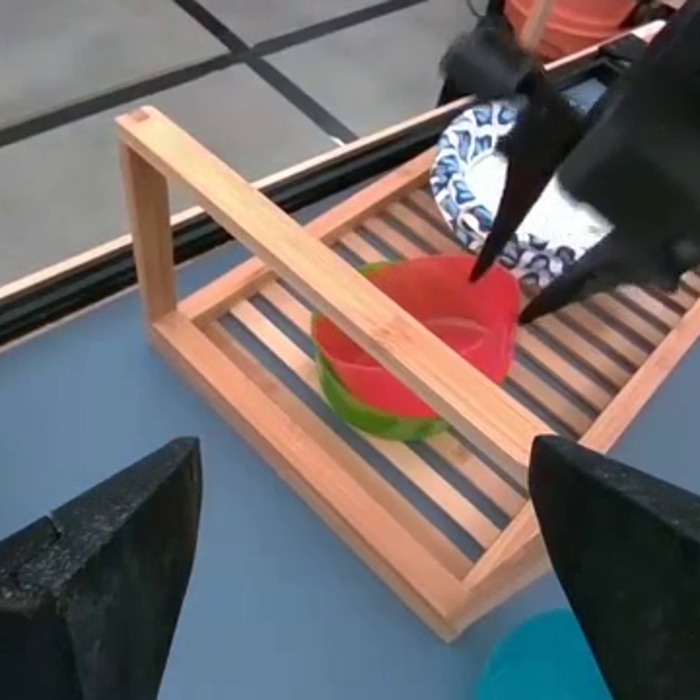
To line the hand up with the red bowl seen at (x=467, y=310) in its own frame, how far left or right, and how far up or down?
Right: 8.2 cm, then down: 4.7 cm
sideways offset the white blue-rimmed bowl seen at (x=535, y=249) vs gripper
Right: 14.0 cm
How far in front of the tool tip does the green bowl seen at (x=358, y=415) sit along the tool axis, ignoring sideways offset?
23.2 cm
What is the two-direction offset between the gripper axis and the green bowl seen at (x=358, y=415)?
Right: 1.6 cm, then down: 10.0 cm
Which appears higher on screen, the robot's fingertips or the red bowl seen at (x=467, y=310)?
The red bowl seen at (x=467, y=310)
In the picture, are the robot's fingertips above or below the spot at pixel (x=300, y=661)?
Above
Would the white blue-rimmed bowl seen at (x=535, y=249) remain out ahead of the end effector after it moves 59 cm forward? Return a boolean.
False
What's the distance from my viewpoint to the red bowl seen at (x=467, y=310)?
37.5 cm
